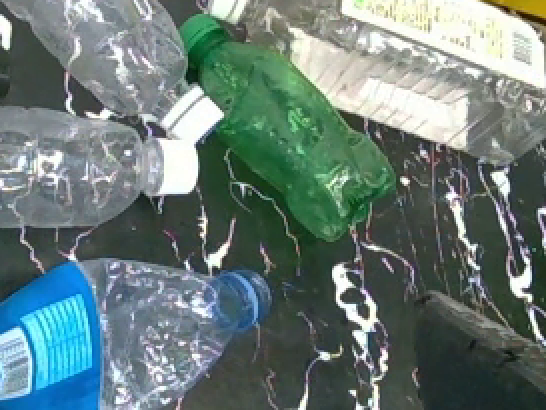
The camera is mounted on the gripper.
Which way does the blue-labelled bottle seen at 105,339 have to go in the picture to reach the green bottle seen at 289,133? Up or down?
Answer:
Up
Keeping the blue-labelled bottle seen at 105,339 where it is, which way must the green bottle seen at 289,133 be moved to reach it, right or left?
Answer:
Left
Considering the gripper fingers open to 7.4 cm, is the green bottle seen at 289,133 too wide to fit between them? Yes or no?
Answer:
No
